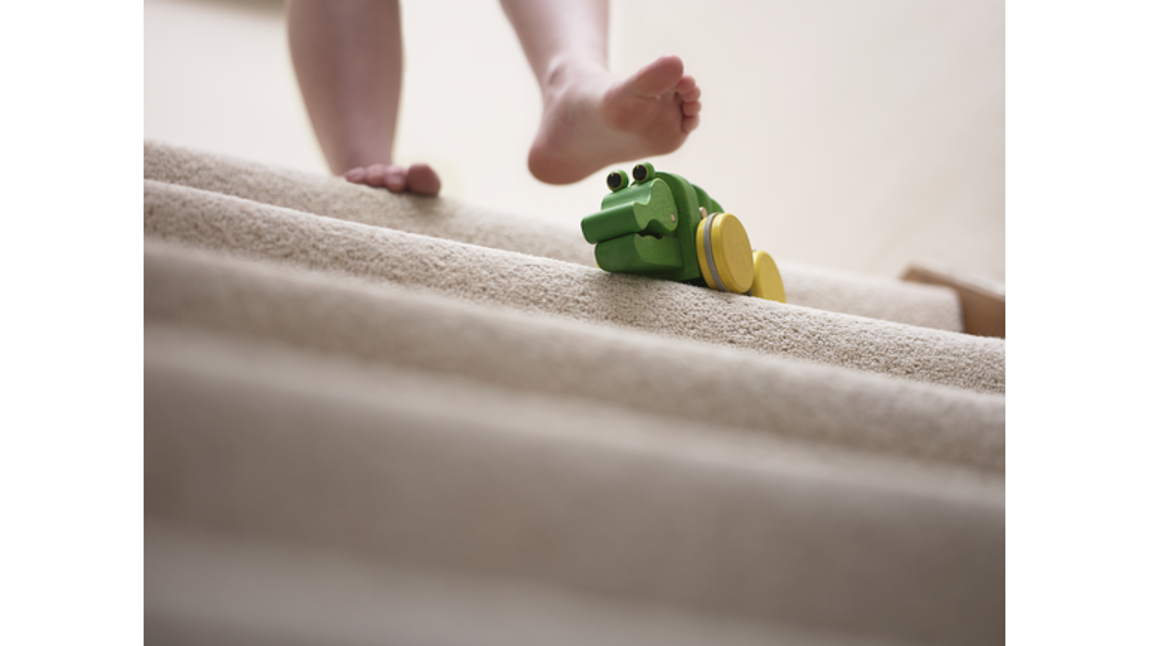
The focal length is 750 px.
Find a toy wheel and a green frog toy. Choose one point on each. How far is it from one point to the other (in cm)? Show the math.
Toy wheel: pixel (724, 253), depth ≈ 47.7 cm
Green frog toy: pixel (676, 237), depth ≈ 48.6 cm
Gap across the image ≈ 3.1 cm
Depth gap = 48.6 - 47.7 = 0.9 cm
Straight-line distance = √(gap across the image² + depth gap²) = √(3.1² + 0.9²) = 3.2 cm
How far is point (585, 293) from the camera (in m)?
0.44
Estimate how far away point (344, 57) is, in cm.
69.6
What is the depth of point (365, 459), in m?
0.30
